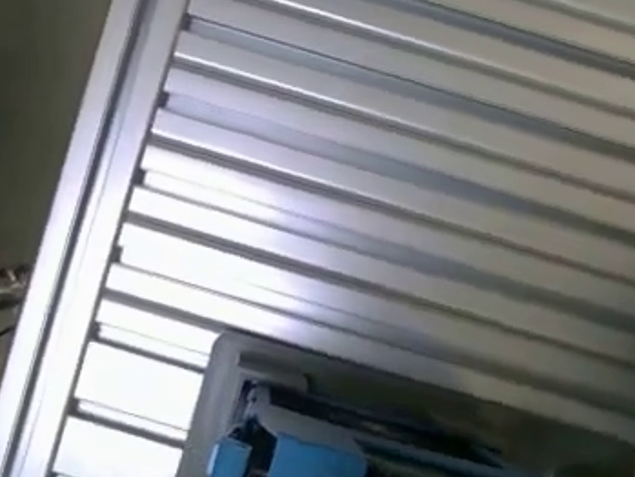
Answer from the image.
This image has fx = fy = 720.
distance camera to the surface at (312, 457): 194 mm.
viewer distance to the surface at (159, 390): 349 mm.
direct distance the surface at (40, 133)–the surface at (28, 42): 153 mm.
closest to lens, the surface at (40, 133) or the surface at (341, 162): The surface at (341, 162).
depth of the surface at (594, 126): 366 mm.
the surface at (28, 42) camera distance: 1180 mm.
